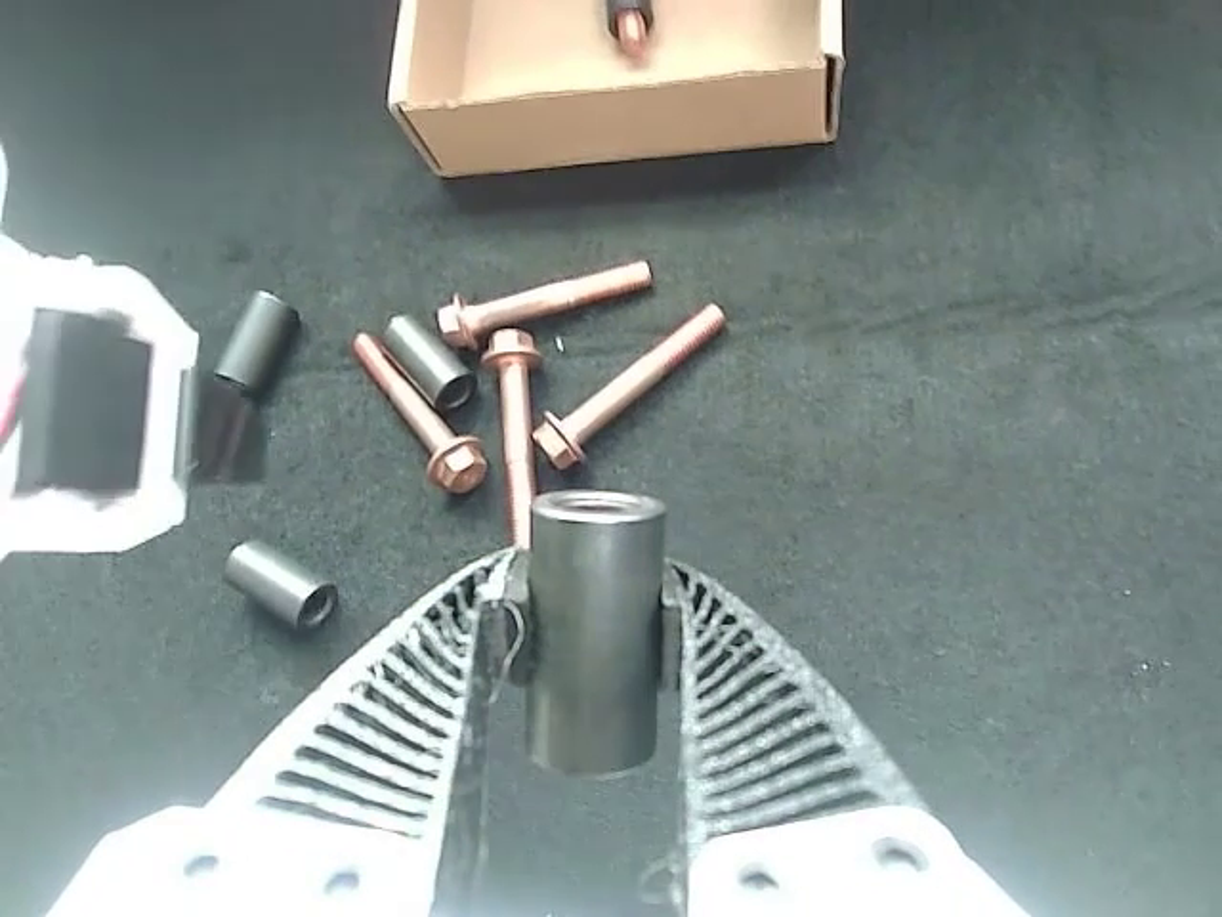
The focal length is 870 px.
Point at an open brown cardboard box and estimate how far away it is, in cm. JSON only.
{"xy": [611, 117], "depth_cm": 31.1}
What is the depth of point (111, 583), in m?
0.336
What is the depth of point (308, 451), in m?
0.332
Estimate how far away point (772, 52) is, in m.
0.331
